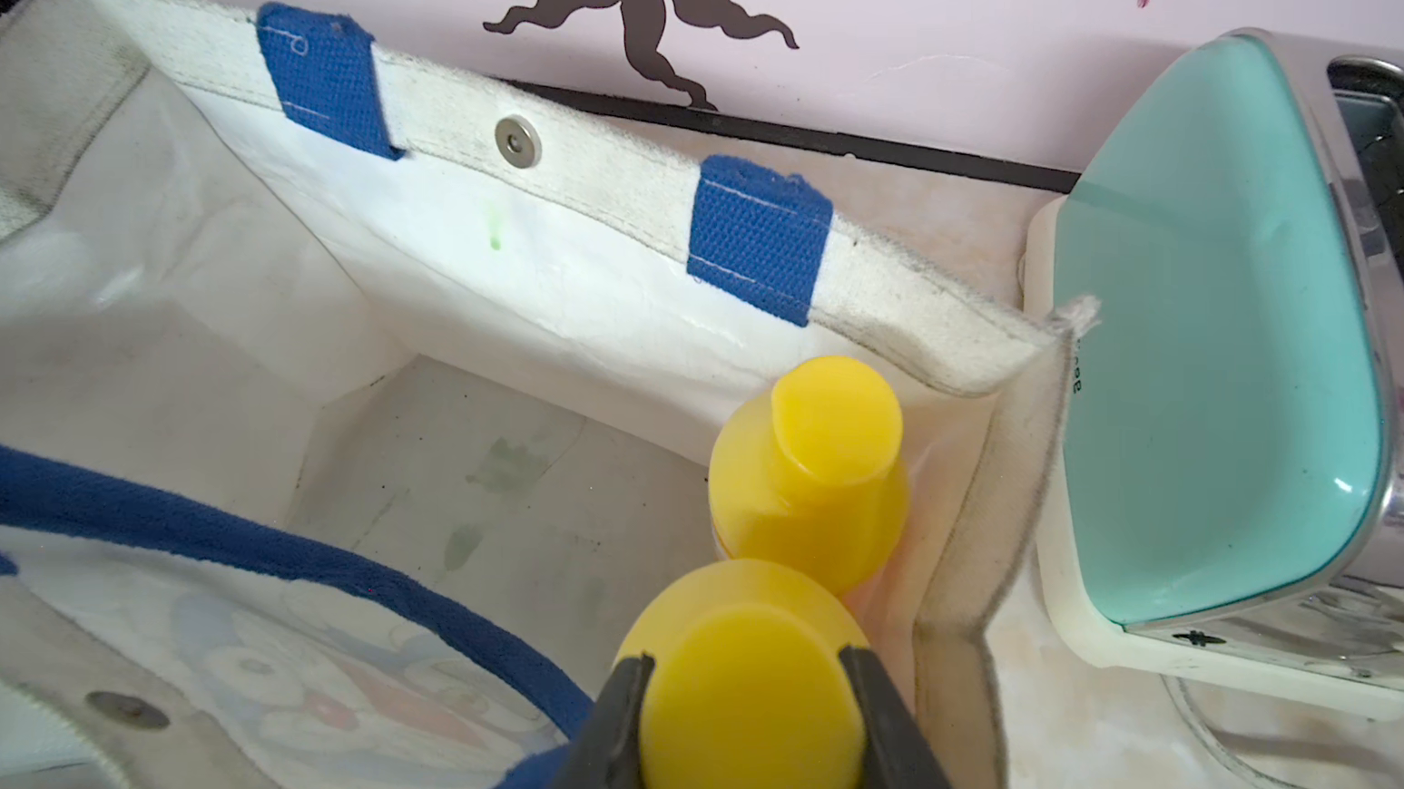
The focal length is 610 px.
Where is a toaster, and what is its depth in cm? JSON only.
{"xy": [1349, 230], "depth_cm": 21.7}
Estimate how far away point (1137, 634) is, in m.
0.295
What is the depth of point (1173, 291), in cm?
27.0
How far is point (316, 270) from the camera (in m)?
0.291
